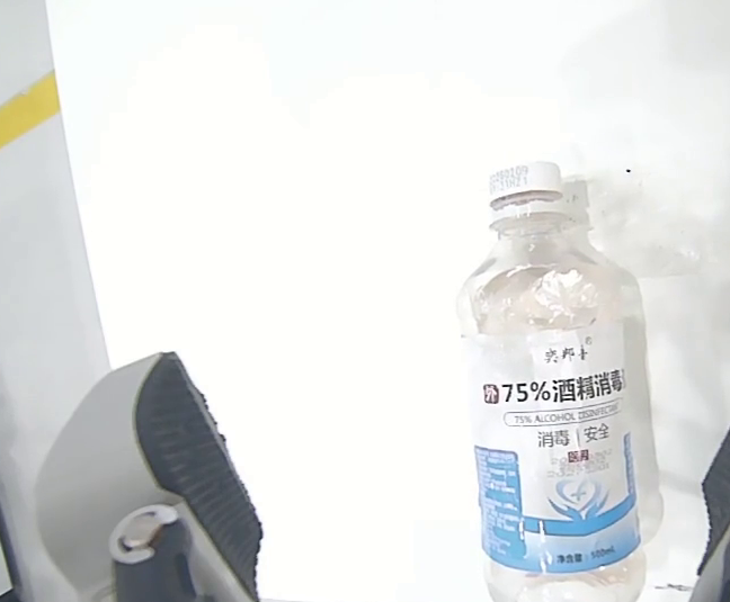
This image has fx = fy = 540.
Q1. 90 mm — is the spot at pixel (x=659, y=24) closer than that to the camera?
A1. no

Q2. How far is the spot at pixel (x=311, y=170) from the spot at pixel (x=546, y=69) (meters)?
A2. 0.131 m

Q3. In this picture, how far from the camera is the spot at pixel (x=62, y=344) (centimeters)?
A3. 143.0 cm

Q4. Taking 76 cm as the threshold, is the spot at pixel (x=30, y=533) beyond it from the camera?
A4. yes

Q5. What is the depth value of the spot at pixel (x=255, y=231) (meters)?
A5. 0.327 m

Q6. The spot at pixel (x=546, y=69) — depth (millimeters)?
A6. 238 mm

